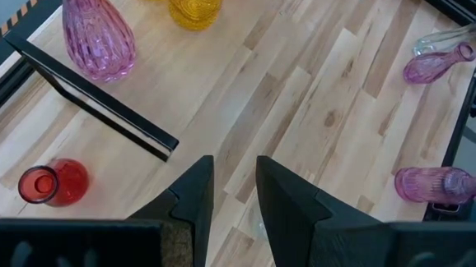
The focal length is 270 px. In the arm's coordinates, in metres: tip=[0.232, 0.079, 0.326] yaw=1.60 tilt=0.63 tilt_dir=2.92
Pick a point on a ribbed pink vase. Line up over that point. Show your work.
Ribbed pink vase: pixel (98, 32)
Where the gripper would land: (185, 185)
Gap right in the image ~ -0.094 m
Gap up in the image ~ 0.127 m
Image right, in the arm's axes = (cos(yaw), sin(yaw)) = (cos(1.60), sin(1.60)) = (-0.029, 1.000)
Image up, in the arm's axes = (-sin(yaw), cos(yaw)) = (-1.000, -0.029)
Move = gap right * image right + gap up * image up = -0.094 * (-0.029, 1.000) + 0.127 * (-1.000, -0.029) = (-0.124, -0.098) m
Goal = tip + move = (0.232, 0.079) + (-0.124, -0.098) = (0.108, -0.019) m
Length of the move = sqrt((-0.124)**2 + (-0.098)**2) = 0.158 m
Lined up already (within 0.02 m)? 0.158 >= 0.02, so no
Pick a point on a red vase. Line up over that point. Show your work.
Red vase: pixel (52, 183)
Where the gripper would land: (185, 185)
Gap right in the image ~ -0.164 m
Gap up in the image ~ 0.000 m
Image right, in the arm's axes = (cos(yaw), sin(yaw)) = (cos(1.60), sin(1.60)) = (-0.029, 1.000)
Image up, in the arm's axes = (-sin(yaw), cos(yaw)) = (-1.000, -0.029)
Move = gap right * image right + gap up * image up = -0.164 * (-0.029, 1.000) + 0.000 * (-1.000, -0.029) = (0.005, -0.164) m
Goal = tip + move = (0.232, 0.079) + (0.005, -0.164) = (0.237, -0.085) m
Length of the move = sqrt(0.005**2 + (-0.164)**2) = 0.164 m
Lined up already (within 0.02 m)? 0.164 >= 0.02, so no
